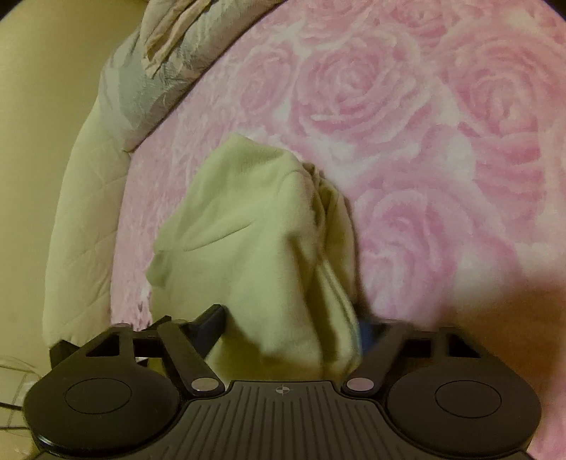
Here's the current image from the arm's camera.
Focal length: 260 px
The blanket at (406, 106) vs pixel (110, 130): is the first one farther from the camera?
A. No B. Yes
A. No
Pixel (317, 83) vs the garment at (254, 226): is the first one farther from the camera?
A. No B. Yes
B. Yes
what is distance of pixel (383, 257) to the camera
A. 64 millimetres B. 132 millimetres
B. 132 millimetres
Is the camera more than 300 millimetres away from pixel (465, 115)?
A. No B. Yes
A. No
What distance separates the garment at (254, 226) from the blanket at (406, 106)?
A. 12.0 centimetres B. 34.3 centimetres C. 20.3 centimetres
A. 12.0 centimetres
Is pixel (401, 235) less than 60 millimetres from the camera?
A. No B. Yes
A. No
